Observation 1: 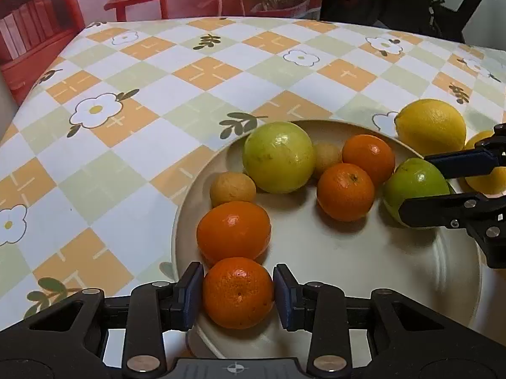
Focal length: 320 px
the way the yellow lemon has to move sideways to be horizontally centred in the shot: left.
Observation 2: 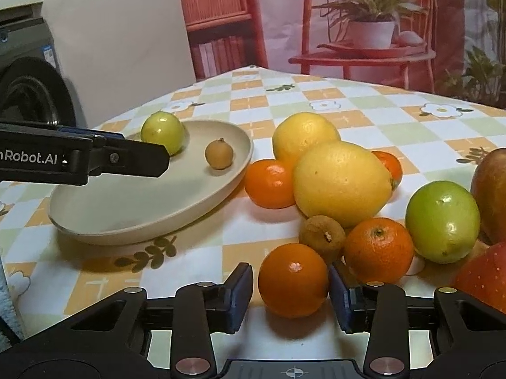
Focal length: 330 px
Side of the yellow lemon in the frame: right.
